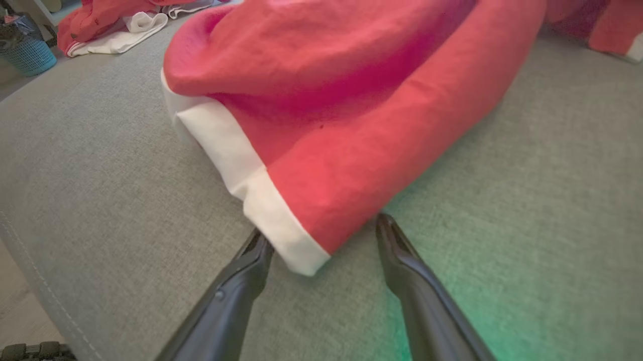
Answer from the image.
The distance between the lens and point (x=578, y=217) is 97 mm.
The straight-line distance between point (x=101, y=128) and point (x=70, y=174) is 39 mm.
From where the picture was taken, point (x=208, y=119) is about 111 mm away.
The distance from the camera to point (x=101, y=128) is 176 mm.
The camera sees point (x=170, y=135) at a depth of 158 mm.
